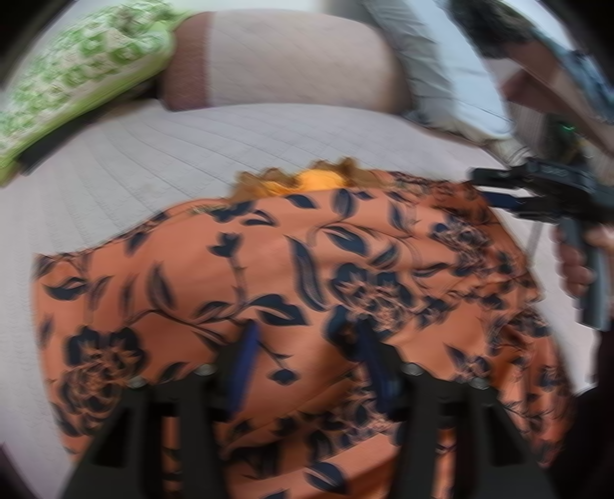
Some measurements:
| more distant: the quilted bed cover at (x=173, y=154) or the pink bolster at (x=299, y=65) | the pink bolster |
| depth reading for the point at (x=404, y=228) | 17.2 cm |
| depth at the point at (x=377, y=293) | 14.4 cm |
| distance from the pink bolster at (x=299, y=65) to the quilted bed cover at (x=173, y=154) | 29.7 cm |
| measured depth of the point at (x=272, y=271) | 13.6 cm |
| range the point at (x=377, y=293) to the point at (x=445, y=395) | 8.5 cm |
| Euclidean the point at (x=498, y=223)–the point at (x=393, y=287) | 16.3 cm |
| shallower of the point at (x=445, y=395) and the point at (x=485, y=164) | the point at (x=445, y=395) |
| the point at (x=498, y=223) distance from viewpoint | 18.6 cm |
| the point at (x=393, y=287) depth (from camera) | 14.9 cm |
